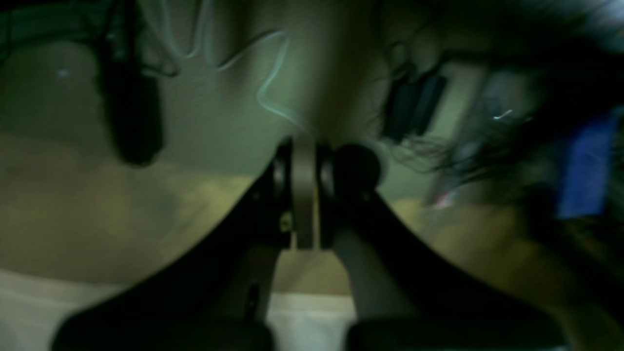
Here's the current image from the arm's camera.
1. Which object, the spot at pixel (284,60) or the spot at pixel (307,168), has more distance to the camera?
The spot at pixel (284,60) is farther.
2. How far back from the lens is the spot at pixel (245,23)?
I'd estimate 20.7 cm.
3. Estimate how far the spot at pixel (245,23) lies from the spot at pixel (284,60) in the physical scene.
My estimate is 3.9 cm.
